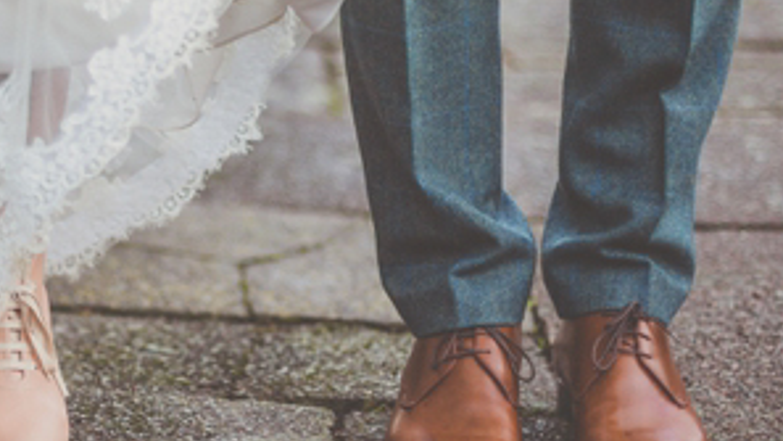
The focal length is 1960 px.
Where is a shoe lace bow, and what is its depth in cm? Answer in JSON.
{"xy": [483, 357], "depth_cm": 160.1}
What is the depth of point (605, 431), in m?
1.57
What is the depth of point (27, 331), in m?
1.64
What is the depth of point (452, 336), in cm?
160.5
